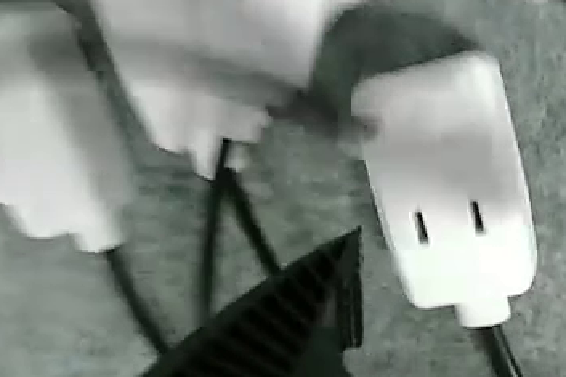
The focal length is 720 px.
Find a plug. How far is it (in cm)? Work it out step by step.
Pixel: (441, 156)
Edges: (420, 65), (480, 326)
Size in pixels = √((480 - 420)² + (326 - 65)²) = 268 px
Real size ≈ 5.5 cm
Distance from the camera = focal length · real size / size in pixels = 720 · 5.5 / 268 = 14.8 cm
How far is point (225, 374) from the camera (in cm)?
9.5
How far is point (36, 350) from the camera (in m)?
0.195
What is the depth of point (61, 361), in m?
0.195
